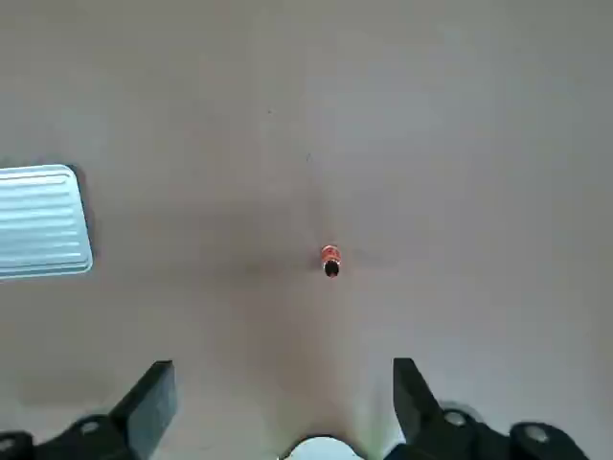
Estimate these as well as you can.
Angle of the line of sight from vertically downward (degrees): 12°
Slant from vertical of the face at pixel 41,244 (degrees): 89°
